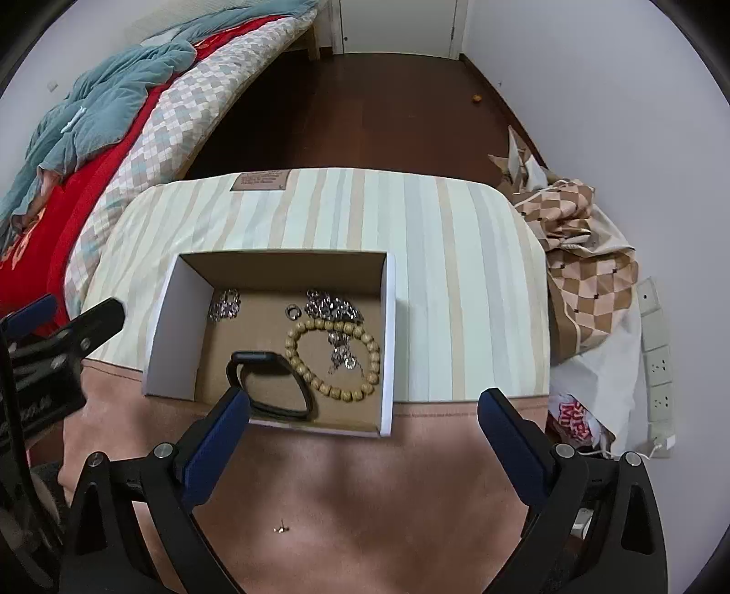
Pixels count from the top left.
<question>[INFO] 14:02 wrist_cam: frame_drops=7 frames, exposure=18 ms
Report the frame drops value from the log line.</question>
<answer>7 frames</answer>
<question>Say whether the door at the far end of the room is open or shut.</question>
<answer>It is shut.</answer>
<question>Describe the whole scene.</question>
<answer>A robot's dark gripper fingers reach over a surface with a pale striped covering and a brownish-pink area, where an open box holds a beaded bracelet, a black band and some silvery chains. A tiny gold-coloured item lies outside the box. Behind are a bed with blue and red bedding, a dark wooden floor and a white door, with checked fabric and power sockets by the wall on the right.</answer>
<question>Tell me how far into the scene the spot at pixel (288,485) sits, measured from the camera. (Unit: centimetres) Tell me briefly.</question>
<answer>It's about 19.7 cm away.</answer>
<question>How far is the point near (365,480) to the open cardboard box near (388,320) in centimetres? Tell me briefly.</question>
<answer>About 13.5 cm, straight-line.</answer>
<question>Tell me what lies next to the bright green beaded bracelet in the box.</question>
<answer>The beaded bracelet is tan, not green; a black band and silvery chains lie next to it.</answer>
